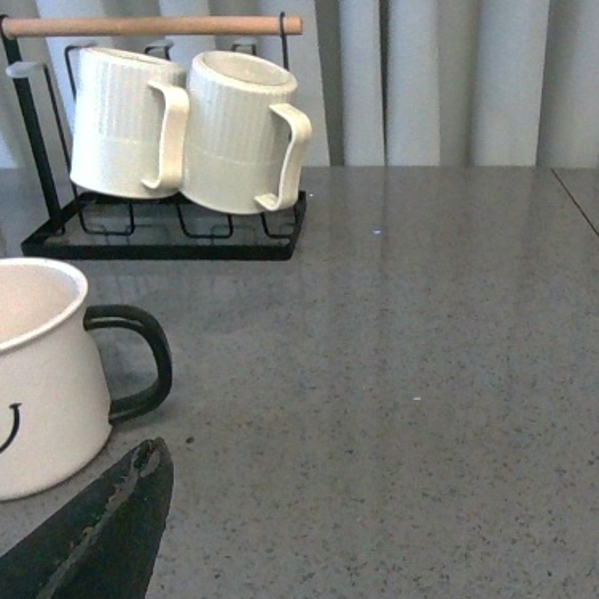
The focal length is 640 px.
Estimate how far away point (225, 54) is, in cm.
45.8
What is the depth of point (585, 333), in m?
0.418
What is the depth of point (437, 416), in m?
0.345
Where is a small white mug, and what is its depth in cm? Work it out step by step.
Position in the image: (131, 97)
Edge pixels: (124, 196), (136, 54)
Size in pixels = √((136 − 124)² + (196 − 54)²) = 143 px
True size ≈ 10.0 cm
Distance = focal length × true size ÷ size in pixels = 640 × 10.0 ÷ 143 = 44.8 cm
